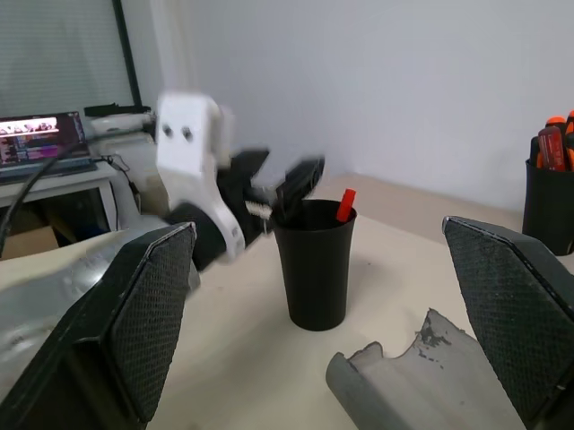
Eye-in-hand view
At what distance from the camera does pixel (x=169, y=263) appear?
It's 8.1 centimetres away.
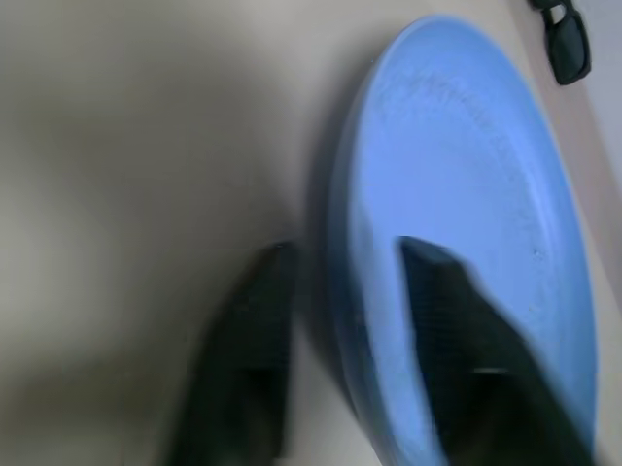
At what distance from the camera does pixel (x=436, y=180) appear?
It's 15.9 centimetres away.
